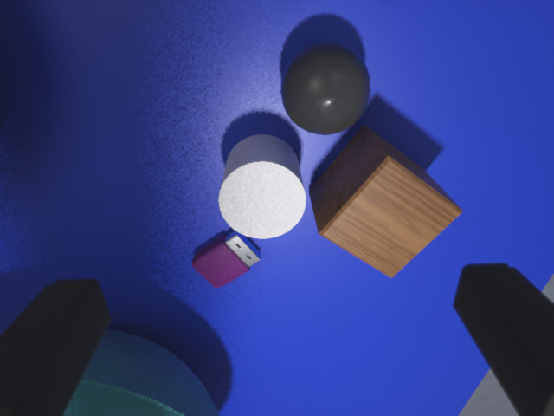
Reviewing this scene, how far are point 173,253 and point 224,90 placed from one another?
4.45 inches

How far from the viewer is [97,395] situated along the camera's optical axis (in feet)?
1.03

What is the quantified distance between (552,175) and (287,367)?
0.767 ft

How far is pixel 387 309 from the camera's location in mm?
282

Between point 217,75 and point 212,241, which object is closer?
point 217,75

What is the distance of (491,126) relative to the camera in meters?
0.22

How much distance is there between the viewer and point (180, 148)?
21.6 cm

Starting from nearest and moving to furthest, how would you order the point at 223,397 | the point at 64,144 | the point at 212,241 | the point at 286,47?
1. the point at 286,47
2. the point at 64,144
3. the point at 212,241
4. the point at 223,397

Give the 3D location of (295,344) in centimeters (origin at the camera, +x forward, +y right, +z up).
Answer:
(29.7, 1.5, -10.7)

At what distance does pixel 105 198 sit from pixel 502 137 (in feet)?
0.78

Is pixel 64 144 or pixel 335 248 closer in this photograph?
pixel 64 144

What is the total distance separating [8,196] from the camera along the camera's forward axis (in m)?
0.23

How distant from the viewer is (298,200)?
0.619 feet

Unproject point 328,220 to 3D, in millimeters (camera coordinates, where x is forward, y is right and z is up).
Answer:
(187, 25, -6)

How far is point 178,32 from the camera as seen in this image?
18.7 centimetres

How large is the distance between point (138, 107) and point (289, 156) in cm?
8.6

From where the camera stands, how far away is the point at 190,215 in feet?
0.78

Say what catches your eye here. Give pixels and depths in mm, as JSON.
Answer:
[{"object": "plug", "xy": [226, 258], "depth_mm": 240}, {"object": "cylinder", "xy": [262, 187], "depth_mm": 185}, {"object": "cube", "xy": [379, 204], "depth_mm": 180}, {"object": "ball", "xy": [325, 87], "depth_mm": 161}]
